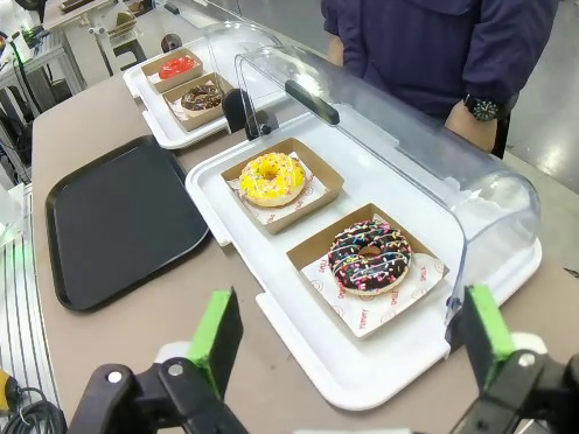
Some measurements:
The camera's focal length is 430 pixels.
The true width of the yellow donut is 9.2 cm.
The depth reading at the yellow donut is 57.1 cm.
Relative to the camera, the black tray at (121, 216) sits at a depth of 62.6 cm.
